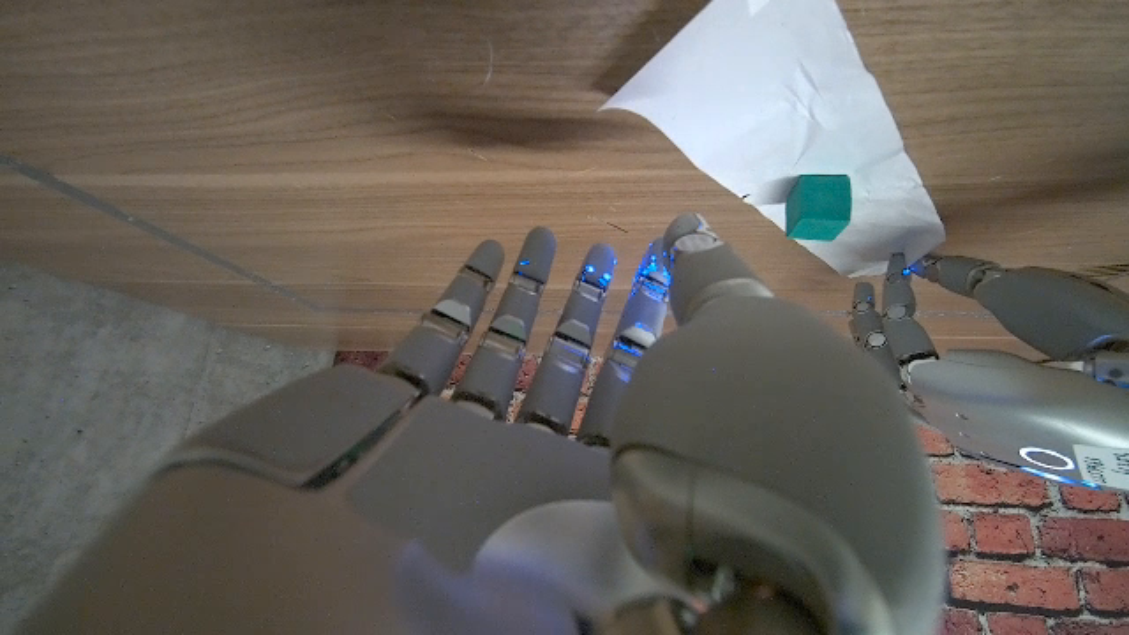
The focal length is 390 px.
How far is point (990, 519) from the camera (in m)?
0.64
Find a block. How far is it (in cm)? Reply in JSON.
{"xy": [815, 203], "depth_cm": 22.5}
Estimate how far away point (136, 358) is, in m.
0.53
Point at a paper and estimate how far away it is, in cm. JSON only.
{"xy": [777, 106], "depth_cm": 18.5}
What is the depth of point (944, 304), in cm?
41.5
